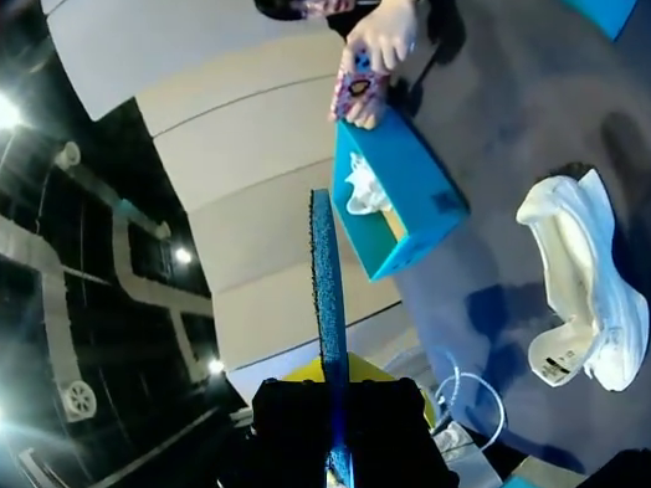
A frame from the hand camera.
(1) Of point (175, 271) and point (460, 221), which lies nearer to the camera?
Solution: point (460, 221)
(2) Depth to point (426, 225), please. [inches] Spell it out.
Solution: seventeen inches
(3) Give the depth of point (493, 364) relative to the camera. [inches] Spell it out.
Solution: nineteen inches
(4) I'm checking: point (425, 184) further than 44 inches from the camera?
Solution: no
(5) Which is further off, point (377, 360) or point (215, 369)?
Solution: point (215, 369)
(6) Give an estimate of the distance between point (460, 221) and point (377, 360). [inches] Spell it out.
Solution: sixty-seven inches
(7) Judging from the image, how far is point (425, 184) from point (175, 271) (inches)? Spell it out.
Solution: two hundred forty-six inches
(8) Measure point (426, 225) to point (493, 364), straight line. [inches] Spell it out.
Solution: fifteen inches
